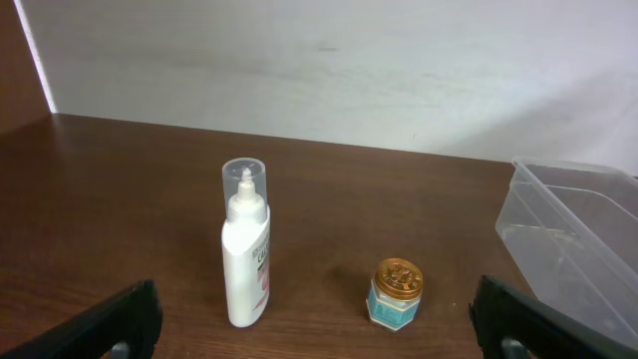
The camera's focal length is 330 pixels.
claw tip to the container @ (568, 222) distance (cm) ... 30
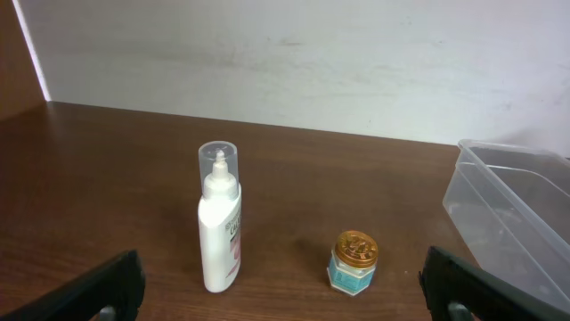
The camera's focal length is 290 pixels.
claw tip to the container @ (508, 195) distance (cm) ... 30
